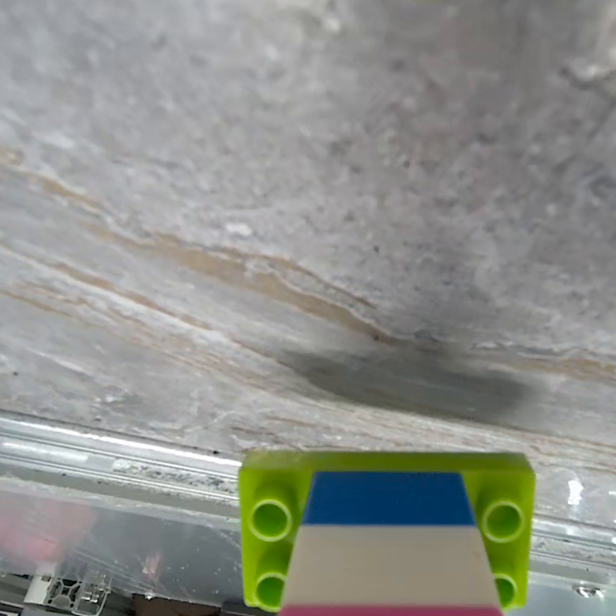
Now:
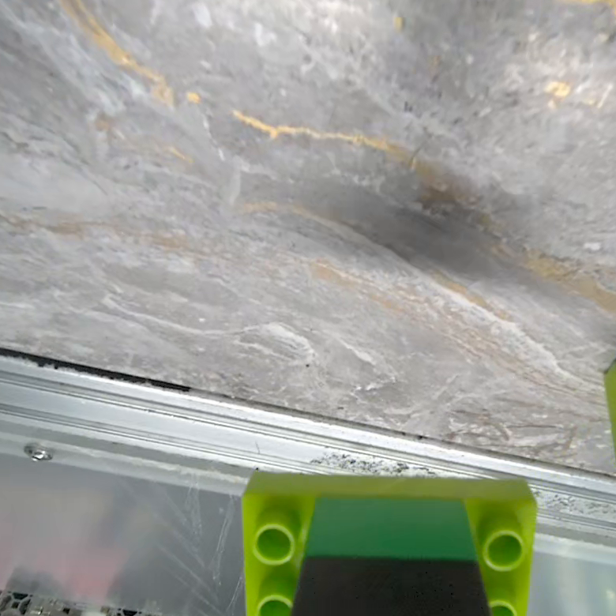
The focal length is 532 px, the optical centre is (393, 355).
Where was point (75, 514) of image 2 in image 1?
out of view
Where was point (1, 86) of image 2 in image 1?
out of view
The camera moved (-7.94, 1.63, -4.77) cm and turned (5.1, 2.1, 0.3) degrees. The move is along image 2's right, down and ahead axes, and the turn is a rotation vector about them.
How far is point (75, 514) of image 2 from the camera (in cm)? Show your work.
Same point in image 1: out of view, so can't triangulate
Estimated depth ≈ 33.3 cm
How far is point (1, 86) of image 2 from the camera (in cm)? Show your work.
Same point in image 1: out of view, so can't triangulate
Estimated depth ≈ 11.5 cm
